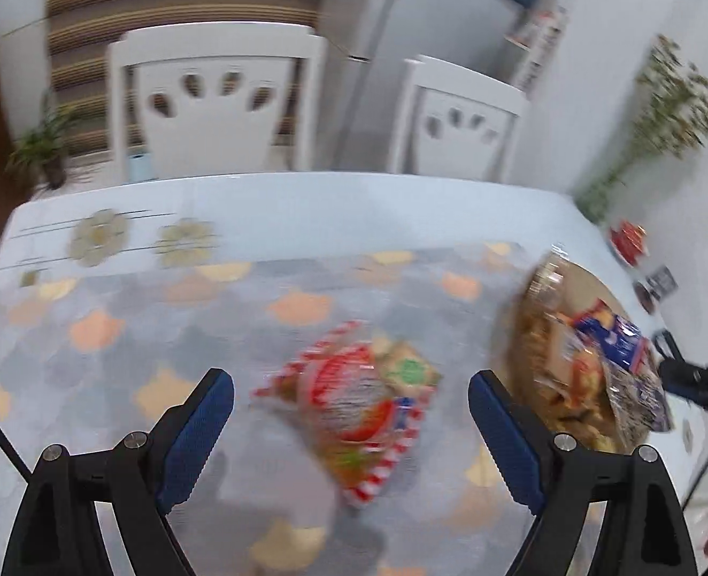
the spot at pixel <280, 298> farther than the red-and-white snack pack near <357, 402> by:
0.094 meters
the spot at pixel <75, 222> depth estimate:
0.290 meters
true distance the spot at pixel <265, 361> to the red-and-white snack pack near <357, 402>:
0.094 meters
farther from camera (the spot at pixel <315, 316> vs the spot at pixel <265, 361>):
The spot at pixel <315, 316>
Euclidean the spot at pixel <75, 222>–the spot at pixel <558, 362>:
0.570 meters
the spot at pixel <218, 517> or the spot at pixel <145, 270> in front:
The spot at pixel <218, 517>
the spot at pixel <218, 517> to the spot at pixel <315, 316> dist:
0.198 meters
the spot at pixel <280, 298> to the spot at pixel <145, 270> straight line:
0.148 meters
